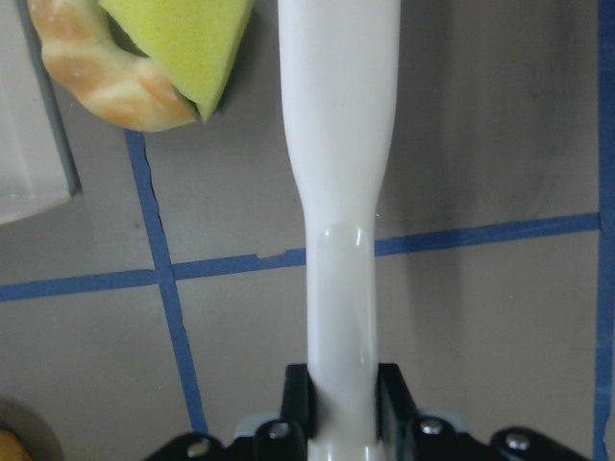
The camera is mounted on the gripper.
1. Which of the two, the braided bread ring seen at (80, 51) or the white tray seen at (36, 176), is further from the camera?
The white tray.
